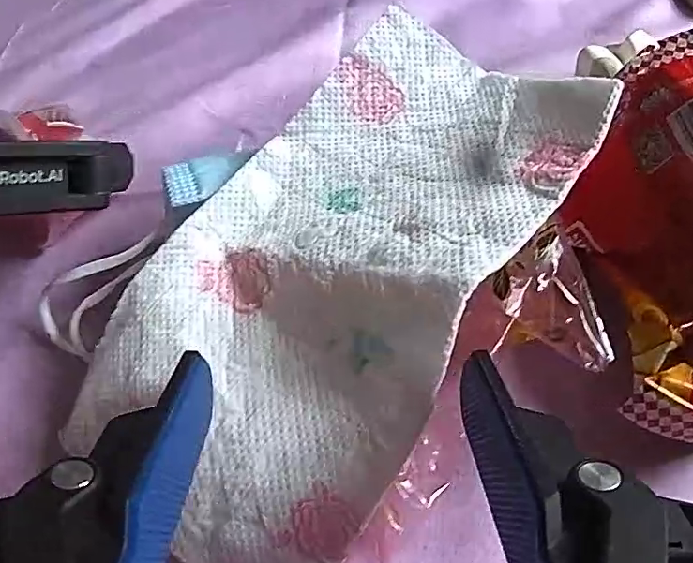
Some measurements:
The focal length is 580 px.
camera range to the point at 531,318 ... 14.1 cm
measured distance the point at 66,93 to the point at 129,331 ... 20.9 cm
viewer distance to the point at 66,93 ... 27.9 cm
